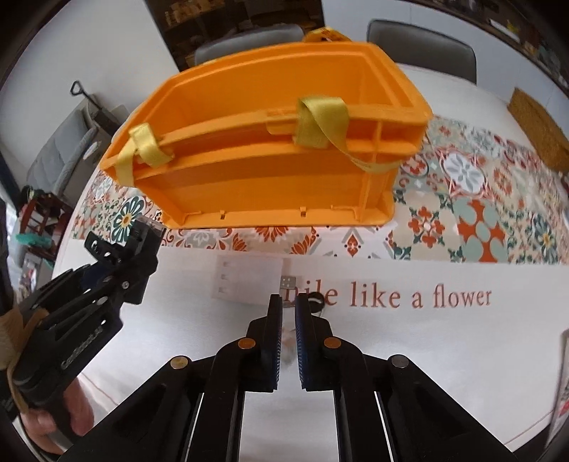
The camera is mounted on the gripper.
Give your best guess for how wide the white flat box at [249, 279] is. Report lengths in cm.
4.8 centimetres
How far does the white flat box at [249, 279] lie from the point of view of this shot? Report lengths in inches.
8.5 inches
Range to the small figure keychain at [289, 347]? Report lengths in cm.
19.7 centimetres
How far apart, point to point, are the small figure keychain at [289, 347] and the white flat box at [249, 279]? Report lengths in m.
0.078 metres
